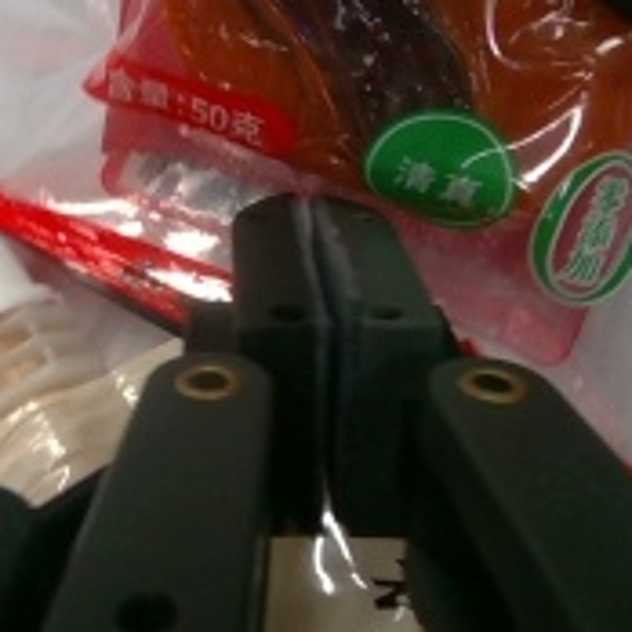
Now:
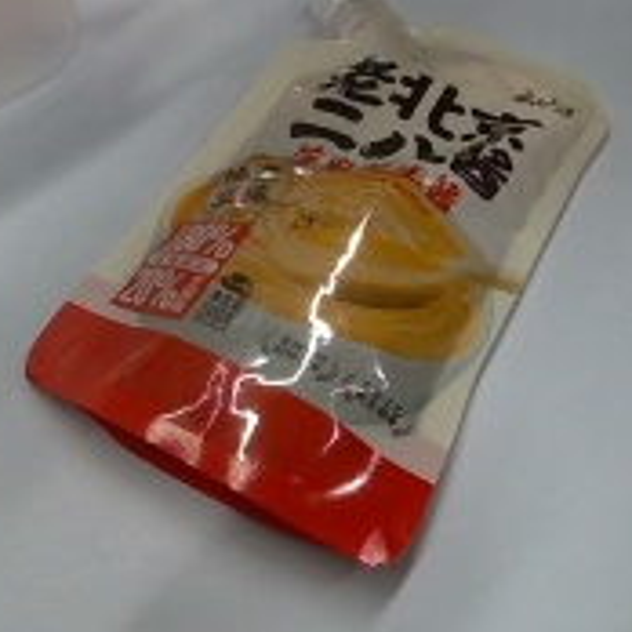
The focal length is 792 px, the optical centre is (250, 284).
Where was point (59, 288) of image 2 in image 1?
out of view
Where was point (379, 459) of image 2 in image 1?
out of view
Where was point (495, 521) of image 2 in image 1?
out of view
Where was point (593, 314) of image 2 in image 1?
out of view
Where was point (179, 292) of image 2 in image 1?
out of view
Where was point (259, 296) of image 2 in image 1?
out of view
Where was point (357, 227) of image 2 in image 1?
out of view
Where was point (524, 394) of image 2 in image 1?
out of view
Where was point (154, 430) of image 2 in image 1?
out of view
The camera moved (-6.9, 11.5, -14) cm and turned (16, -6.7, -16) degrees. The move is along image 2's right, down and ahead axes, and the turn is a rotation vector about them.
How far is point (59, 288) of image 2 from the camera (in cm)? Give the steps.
Same point in image 1: out of view, so can't triangulate
Depth: about 19.4 cm
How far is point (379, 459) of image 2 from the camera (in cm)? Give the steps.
Same point in image 1: out of view, so can't triangulate
Depth: about 15.2 cm
